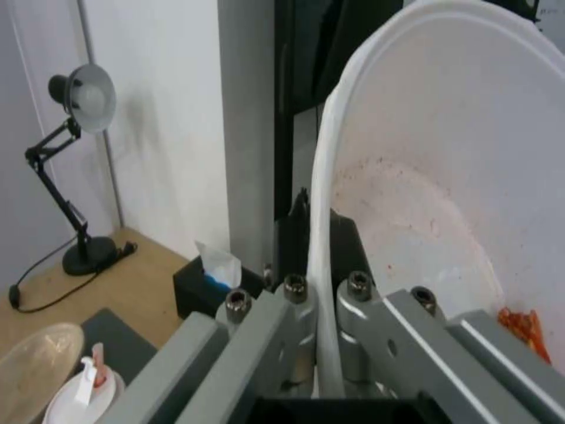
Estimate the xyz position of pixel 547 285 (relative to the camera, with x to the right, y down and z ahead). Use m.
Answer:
(0.179, 0.038, 0.191)

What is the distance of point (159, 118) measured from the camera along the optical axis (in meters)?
0.802

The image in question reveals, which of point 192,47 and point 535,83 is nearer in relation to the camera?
point 535,83

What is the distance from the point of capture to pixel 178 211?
872 mm

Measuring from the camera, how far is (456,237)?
0.699 ft

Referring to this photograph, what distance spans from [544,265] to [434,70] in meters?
0.127

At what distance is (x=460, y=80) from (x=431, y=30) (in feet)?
0.135

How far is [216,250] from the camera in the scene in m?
0.643

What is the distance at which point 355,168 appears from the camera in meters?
0.197

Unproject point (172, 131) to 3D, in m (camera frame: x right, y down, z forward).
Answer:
(-0.307, -0.165, 0.787)

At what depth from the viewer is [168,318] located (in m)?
0.734

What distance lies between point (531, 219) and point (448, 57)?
10.7 cm

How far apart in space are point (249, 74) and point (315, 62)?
0.169m

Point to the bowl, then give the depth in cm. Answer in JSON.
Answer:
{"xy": [448, 176], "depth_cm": 21.2}

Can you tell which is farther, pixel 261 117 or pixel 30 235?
pixel 30 235

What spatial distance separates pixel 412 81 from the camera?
179 millimetres

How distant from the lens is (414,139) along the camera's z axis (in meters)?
0.204

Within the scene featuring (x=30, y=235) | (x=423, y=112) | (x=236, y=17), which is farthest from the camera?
(x=30, y=235)
